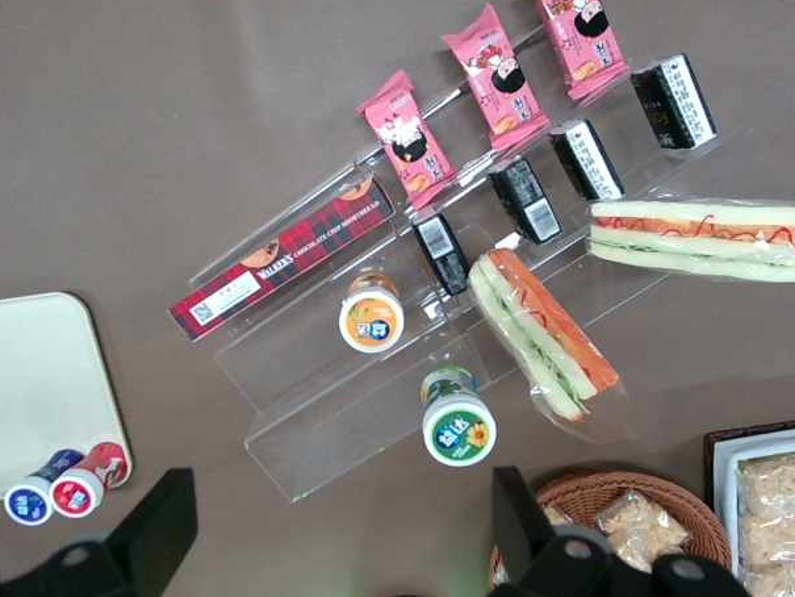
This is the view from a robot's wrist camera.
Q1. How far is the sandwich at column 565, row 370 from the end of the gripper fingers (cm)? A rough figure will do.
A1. 26

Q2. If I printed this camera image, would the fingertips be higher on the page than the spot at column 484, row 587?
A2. yes

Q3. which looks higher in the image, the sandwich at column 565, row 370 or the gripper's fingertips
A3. the sandwich at column 565, row 370

